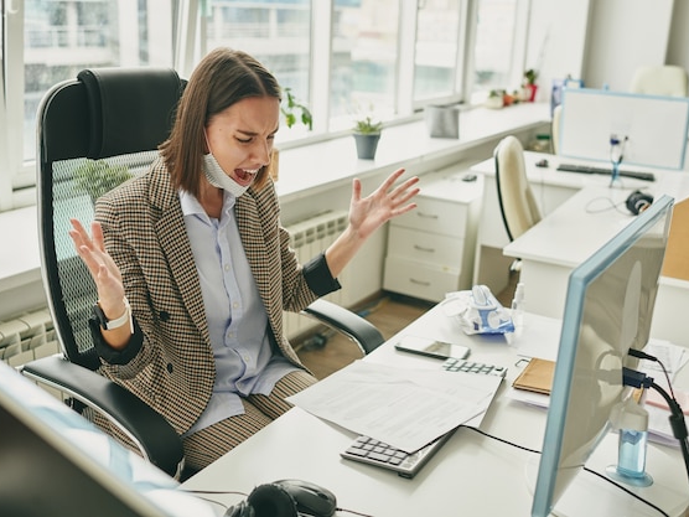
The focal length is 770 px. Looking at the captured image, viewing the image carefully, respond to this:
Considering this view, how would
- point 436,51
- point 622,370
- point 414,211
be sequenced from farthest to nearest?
point 436,51 > point 414,211 > point 622,370

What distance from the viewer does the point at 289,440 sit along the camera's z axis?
4.47 ft

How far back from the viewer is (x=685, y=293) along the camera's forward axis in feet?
7.98

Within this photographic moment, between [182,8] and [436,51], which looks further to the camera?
[436,51]

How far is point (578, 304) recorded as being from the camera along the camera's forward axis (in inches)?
36.5

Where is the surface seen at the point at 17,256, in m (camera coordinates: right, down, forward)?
(-0.92, -0.01, 2.16)

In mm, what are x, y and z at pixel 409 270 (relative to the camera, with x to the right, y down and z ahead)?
(330, 63, 3915)

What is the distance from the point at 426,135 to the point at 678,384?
305 centimetres

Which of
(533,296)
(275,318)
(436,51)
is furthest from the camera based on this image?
(436,51)

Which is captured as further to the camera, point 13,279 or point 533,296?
point 533,296

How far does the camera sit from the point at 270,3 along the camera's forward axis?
3752mm

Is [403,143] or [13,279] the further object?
[403,143]

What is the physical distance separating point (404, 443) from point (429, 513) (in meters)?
0.17

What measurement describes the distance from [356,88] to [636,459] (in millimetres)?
3521

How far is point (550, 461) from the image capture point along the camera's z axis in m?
0.98

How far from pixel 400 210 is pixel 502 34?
4.95m

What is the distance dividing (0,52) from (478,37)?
430 cm

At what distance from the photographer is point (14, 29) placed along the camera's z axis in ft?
7.89

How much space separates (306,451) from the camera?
133 cm

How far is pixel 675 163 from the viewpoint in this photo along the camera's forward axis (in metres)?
3.69

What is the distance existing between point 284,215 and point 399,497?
2.17 meters

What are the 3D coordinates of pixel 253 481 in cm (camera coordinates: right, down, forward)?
(-15, 36, 124)

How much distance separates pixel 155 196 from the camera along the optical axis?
1.63 meters
